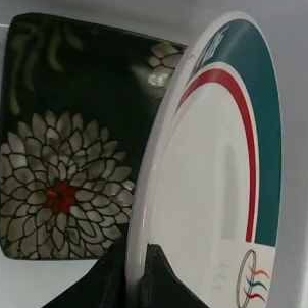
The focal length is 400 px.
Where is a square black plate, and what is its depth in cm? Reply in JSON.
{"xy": [61, 182], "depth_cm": 31.3}
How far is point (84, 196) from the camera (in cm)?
32.1
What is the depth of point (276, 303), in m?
0.338
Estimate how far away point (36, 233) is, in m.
0.317
